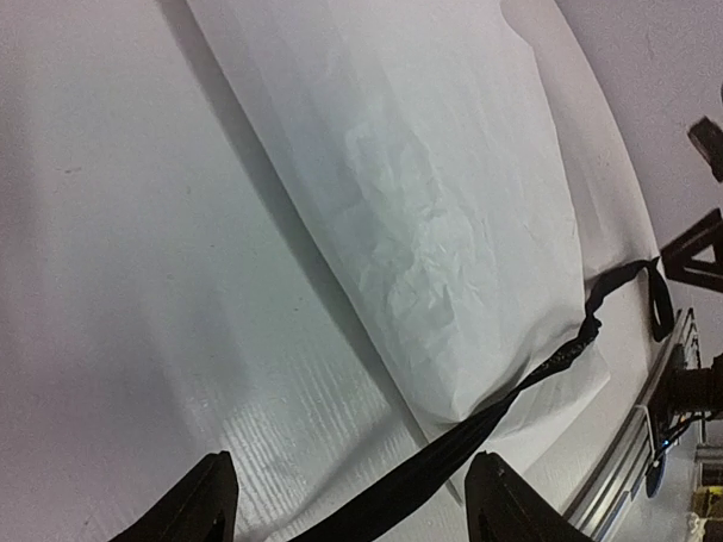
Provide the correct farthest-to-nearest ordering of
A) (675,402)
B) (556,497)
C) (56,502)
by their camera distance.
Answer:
(675,402) → (556,497) → (56,502)

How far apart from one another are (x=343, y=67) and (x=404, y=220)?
6.7cm

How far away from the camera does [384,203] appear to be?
161 millimetres

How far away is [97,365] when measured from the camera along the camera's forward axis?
0.455ft

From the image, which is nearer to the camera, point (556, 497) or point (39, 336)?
point (39, 336)

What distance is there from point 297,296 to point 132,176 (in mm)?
97

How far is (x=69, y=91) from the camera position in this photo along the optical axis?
0.477 ft

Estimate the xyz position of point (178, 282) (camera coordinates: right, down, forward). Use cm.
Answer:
(-8.0, 0.5, 16.4)

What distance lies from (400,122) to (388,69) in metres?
0.02

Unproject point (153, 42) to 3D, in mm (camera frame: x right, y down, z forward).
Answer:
(-110, -121, 172)

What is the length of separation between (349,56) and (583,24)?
0.65 meters

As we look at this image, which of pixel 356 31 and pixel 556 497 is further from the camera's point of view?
pixel 556 497

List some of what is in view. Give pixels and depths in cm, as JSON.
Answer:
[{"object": "ribbon", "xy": [403, 472], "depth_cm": 18.4}]

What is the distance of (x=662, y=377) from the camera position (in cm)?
44.4

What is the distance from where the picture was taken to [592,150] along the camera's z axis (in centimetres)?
44.9

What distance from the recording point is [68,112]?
0.14 metres

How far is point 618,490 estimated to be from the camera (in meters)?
0.34

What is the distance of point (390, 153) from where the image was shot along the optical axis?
0.16 meters
